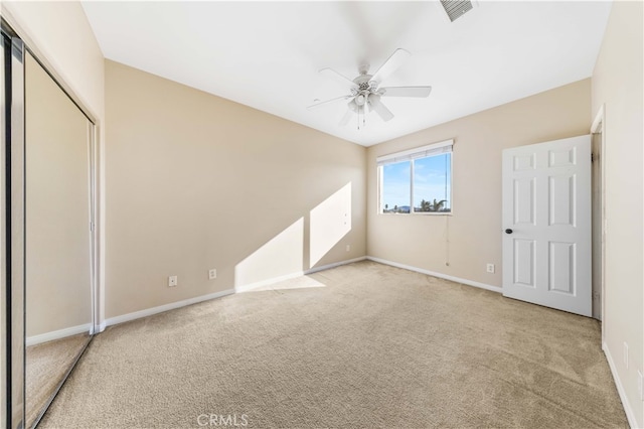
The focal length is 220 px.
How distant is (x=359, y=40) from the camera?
1.96 m

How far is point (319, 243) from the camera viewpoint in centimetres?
425

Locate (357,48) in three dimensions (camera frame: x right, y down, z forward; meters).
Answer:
(0.33, -1.52, 2.06)

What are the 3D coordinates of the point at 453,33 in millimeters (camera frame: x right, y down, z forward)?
(1101, -1514, 1876)

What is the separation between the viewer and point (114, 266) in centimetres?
229

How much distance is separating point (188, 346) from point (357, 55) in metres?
3.06

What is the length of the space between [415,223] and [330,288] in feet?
6.79

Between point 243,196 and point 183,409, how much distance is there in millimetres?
2371

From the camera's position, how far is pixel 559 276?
2590 millimetres

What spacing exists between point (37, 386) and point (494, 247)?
4591 mm

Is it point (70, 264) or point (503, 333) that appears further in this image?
point (503, 333)

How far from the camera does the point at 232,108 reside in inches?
121

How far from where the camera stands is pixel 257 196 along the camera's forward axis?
3357 mm

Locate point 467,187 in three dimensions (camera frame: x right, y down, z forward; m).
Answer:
(2.26, -0.42, 3.49)

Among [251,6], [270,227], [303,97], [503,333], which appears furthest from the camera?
[270,227]

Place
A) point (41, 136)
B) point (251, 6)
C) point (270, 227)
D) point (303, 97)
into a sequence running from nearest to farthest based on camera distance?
1. point (41, 136)
2. point (251, 6)
3. point (303, 97)
4. point (270, 227)

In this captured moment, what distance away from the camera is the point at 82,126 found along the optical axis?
6.17 feet

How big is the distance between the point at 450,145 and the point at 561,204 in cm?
161

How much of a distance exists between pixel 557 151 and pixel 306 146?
11.0ft

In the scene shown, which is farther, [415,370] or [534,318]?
[534,318]

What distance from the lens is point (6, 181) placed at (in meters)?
1.04

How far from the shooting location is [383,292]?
10.4ft
